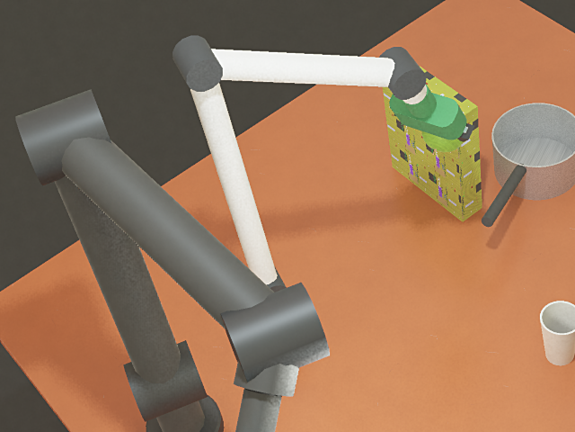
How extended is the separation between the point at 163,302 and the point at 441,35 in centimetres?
88.3

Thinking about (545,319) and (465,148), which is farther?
(465,148)

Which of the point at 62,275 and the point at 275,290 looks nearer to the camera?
the point at 275,290

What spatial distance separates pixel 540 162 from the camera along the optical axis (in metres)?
2.320

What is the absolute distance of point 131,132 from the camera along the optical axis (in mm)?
3786

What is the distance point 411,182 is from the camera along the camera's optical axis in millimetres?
2343

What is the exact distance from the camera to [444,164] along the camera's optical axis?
7.160 feet

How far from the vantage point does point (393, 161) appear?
2355mm

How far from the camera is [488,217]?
6.867 ft

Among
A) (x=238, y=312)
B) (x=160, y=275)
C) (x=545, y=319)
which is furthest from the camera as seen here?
(x=160, y=275)

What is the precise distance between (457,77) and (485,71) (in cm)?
6.1

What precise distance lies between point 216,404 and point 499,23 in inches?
43.57

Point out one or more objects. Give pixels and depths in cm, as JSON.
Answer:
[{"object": "pot", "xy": [532, 146], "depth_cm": 235.1}]

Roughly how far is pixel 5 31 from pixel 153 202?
290.0cm

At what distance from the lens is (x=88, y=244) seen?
1.698m

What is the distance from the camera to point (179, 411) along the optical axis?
76.05 inches

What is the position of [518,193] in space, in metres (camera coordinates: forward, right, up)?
(2.268, 0.443, 0.042)

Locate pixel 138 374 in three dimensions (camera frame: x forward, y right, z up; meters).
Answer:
(1.881, -0.236, -0.252)
